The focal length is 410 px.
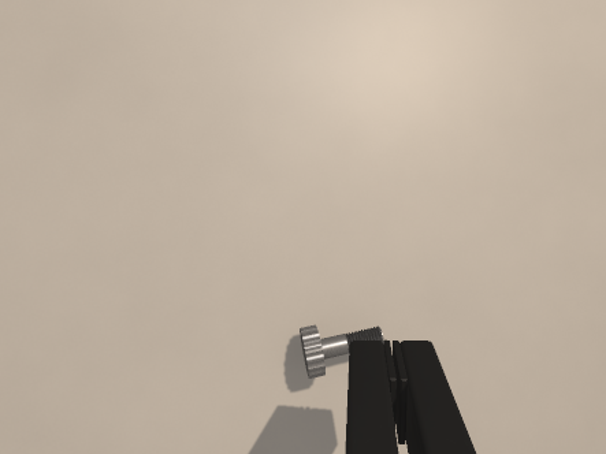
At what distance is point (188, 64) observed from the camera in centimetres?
17.5

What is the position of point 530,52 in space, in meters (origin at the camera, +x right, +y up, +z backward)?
(0.110, 0.085, -0.189)

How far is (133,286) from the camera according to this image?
0.165 meters

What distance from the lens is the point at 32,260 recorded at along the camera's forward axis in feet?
0.537

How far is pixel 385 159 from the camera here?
0.584 feet

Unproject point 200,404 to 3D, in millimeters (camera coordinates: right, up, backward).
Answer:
(-38, -67, -163)

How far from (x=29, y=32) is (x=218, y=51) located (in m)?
0.068

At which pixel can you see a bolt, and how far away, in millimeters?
[330, 346], 156 millimeters

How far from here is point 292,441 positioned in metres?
0.164

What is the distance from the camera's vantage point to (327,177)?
17.5 cm

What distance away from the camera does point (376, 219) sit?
0.175 m

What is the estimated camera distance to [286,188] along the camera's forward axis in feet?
0.569

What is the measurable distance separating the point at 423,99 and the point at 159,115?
4.38 inches
